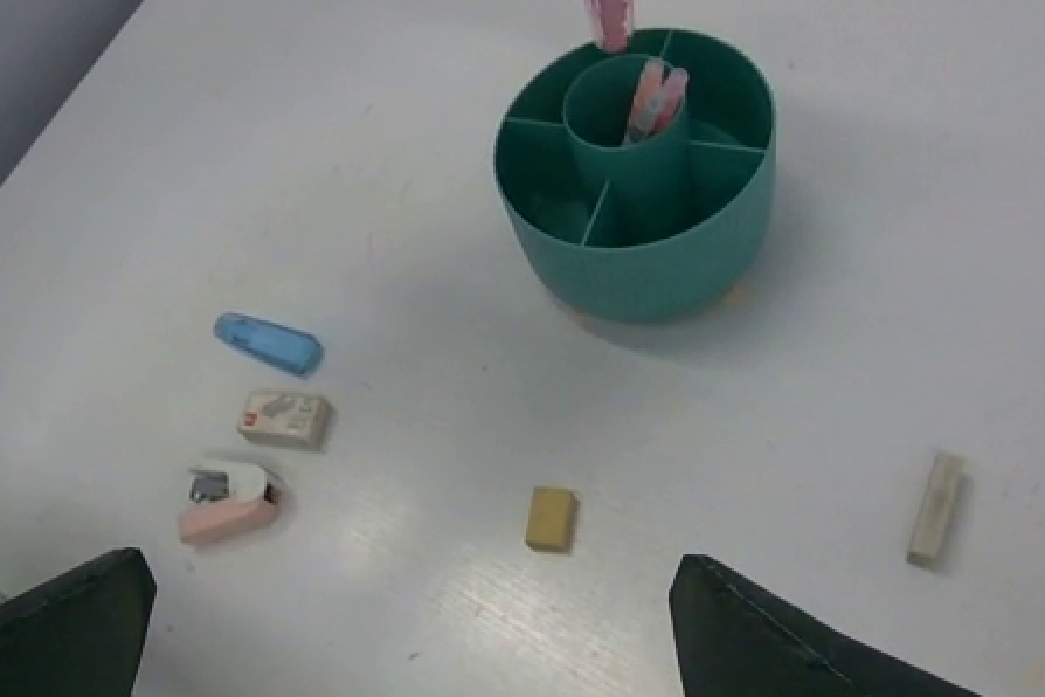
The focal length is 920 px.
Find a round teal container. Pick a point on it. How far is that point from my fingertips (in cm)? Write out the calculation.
Where the fingertips would meet: pixel (405, 574), depth ≈ 14.9 cm
Round teal container: pixel (667, 251), depth ≈ 45.9 cm
Ahead = object depth - fingertip depth = 45.9 - 14.9 = 31.0 cm
Right of the fingertips ≈ 11.9 cm
Down from the fingertips ≈ -12.2 cm
Straight-line distance = √(ahead² + right² + down²) = √(31.0² + 11.9² + (-12.2)²) = 35.4 cm
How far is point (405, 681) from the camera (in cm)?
50.8
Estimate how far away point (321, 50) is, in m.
0.726
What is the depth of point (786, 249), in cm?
53.6
